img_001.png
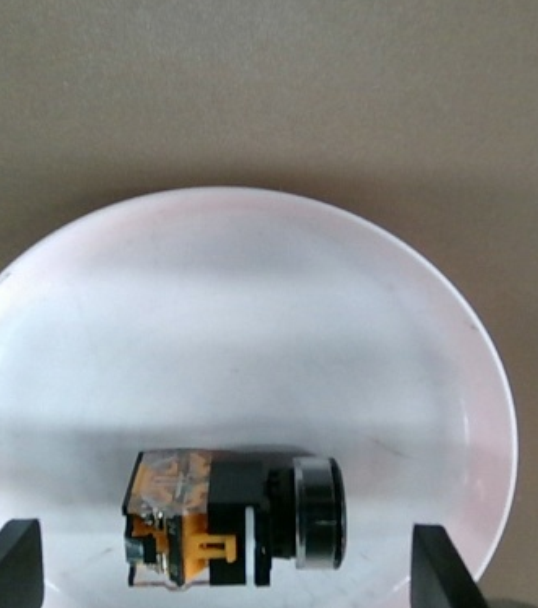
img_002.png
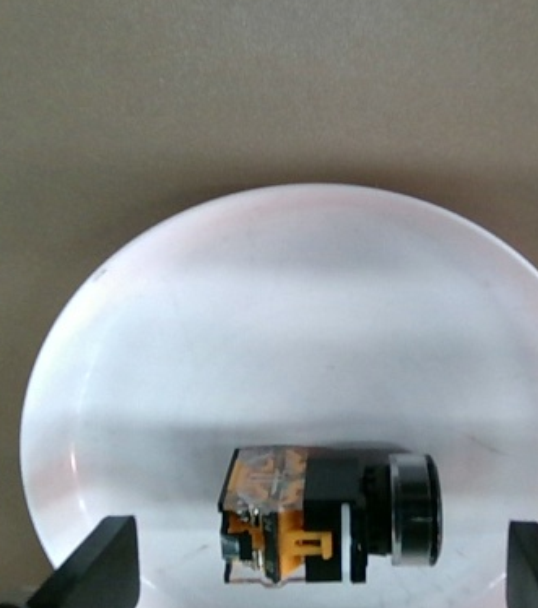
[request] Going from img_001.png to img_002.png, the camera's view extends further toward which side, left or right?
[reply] left
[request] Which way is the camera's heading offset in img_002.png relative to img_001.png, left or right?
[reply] left
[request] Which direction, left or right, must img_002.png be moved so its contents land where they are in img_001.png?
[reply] left
